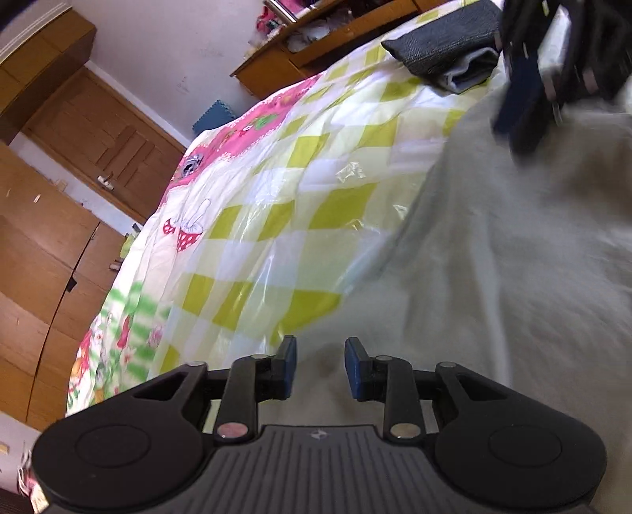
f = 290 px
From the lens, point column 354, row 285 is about 0.218 m away.
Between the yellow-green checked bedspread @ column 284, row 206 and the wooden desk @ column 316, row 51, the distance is 1.086 m.
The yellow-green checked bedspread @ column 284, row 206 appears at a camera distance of 0.342 m.
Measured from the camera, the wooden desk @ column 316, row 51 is 0.999 m away.
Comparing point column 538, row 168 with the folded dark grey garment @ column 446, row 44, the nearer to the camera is point column 538, row 168.
